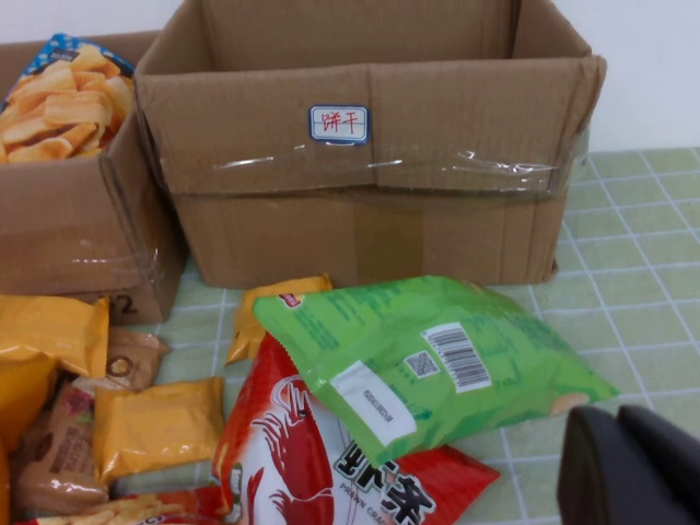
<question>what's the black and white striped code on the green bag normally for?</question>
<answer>It's a barcode, scanned to identify the product at checkout.</answer>
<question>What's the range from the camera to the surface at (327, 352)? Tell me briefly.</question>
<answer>354 mm or so.</answer>
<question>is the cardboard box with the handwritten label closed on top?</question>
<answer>No, its top is open.</answer>
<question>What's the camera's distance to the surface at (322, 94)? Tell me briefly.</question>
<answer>The camera is 396 mm from the surface at (322, 94).</answer>
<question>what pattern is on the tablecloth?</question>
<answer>White grid lines on light green</answer>
